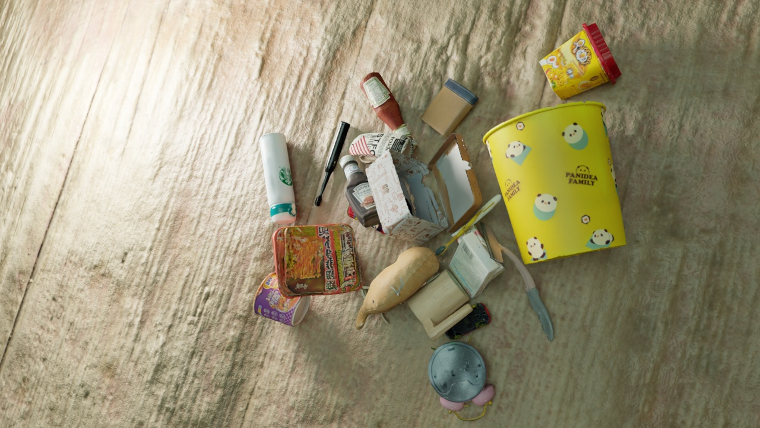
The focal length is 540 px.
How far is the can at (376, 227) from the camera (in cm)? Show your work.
Opposite edges: (347, 210), (388, 233)
Real size ≈ 10.5 cm
Size in pixels = sqrt((388 - 347)^2 + (233 - 210)^2) = 47 px
Distance = focal length * real size / size in pixels = 540 * 10.5 / 47 = 120.6 cm
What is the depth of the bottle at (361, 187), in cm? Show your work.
Opposite edges: (348, 154), (366, 227)
Real size ≈ 16.7 cm
Size in pixels = sqrt((366 - 348)^2 + (227 - 154)^2) = 75 px
Distance = focal length * real size / size in pixels = 540 * 16.7 / 75 = 120.2 cm
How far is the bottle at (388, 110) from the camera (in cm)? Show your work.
Opposite edges: (369, 73), (414, 149)
Real size ≈ 20.5 cm
Size in pixels = sqrt((414 - 369)^2 + (149 - 73)^2) = 88 px
Distance = focal length * real size / size in pixels = 540 * 20.5 / 88 = 125.8 cm
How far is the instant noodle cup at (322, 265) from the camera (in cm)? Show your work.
Opposite edges: (274, 262), (358, 262)
Real size ≈ 18.7 cm
Size in pixels = 358 - 274 = 84 px
Distance = focal length * real size / size in pixels = 540 * 18.7 / 84 = 120.2 cm
